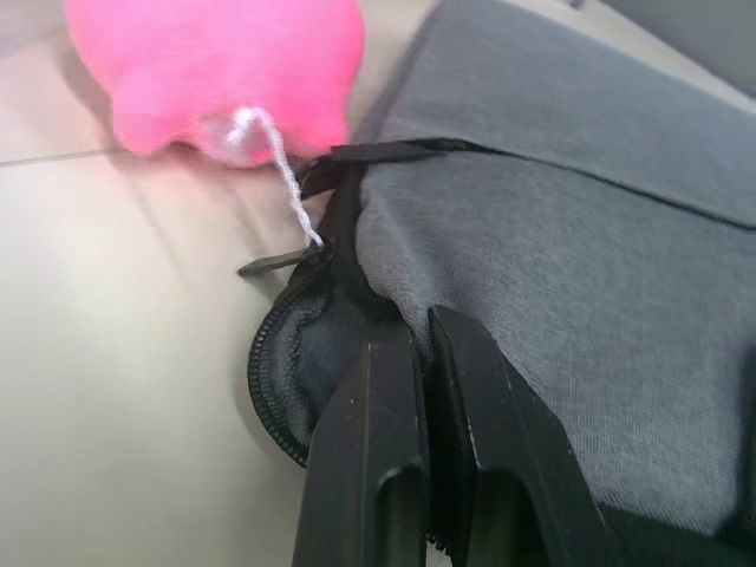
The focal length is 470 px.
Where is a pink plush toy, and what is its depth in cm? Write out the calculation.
Position in the image: (232, 77)
Edge pixels: (100, 83), (352, 83)
Size in pixels = 352 - 100 = 252 px
Real size ≈ 8.1 cm
Distance from the camera = focal length * real size / size in pixels = 470 * 8.1 / 252 = 15.1 cm
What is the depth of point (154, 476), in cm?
9.3
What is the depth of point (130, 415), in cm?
10.0
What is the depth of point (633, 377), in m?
0.10
